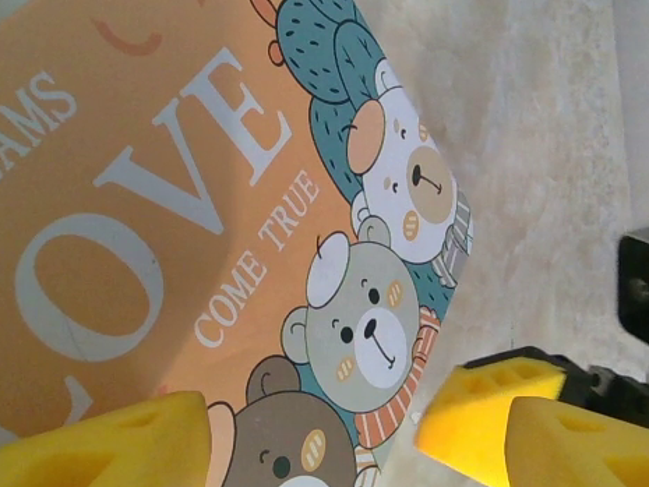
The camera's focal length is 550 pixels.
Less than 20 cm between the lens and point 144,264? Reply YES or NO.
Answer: YES
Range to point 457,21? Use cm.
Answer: 32.2 cm
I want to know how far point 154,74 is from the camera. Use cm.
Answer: 10.1 cm
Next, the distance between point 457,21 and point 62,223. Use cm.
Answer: 29.4 cm
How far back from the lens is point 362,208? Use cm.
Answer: 14.2 cm
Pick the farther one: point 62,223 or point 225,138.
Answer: point 225,138
